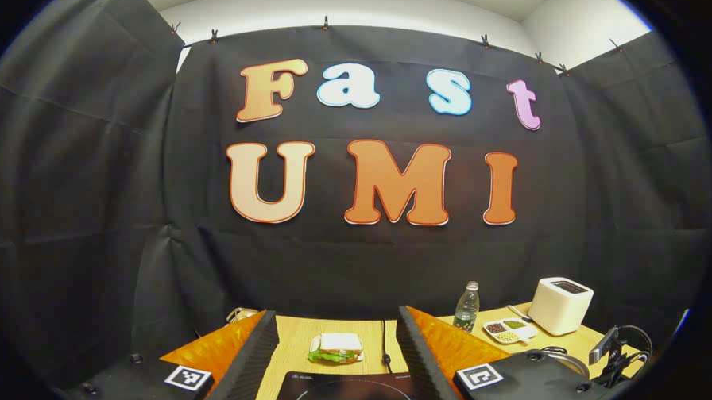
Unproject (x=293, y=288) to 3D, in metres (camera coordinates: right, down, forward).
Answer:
(-0.208, 0.345, 0.801)

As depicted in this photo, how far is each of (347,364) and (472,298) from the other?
370 millimetres

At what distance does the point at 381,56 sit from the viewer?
90.7 cm

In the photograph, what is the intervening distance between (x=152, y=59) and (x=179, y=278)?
99.7 centimetres

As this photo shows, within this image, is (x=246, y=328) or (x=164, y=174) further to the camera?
(x=164, y=174)

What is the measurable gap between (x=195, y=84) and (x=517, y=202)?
144.5 cm

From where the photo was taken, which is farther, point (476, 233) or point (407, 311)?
point (476, 233)

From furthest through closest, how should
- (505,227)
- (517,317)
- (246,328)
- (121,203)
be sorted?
(505,227) > (517,317) > (121,203) > (246,328)

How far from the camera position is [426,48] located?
92.4 cm

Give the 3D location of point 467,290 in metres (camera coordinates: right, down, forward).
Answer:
(0.304, 0.273, 0.596)

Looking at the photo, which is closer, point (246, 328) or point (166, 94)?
point (246, 328)

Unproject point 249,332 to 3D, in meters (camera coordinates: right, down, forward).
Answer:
(-0.052, 0.075, 0.103)

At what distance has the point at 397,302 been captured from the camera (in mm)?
809

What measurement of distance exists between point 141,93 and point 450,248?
1.289m

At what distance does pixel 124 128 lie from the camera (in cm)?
52.0

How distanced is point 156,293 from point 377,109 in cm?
103.5

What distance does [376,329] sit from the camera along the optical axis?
0.704 meters

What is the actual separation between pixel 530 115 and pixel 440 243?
2.643 feet

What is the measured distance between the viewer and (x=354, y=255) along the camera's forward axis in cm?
81.6

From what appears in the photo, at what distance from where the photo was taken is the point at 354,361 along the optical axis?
0.508m

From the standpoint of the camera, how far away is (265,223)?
31.92 inches

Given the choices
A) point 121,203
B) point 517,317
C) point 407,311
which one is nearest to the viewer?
point 407,311

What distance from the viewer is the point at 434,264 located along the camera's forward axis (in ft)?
2.705
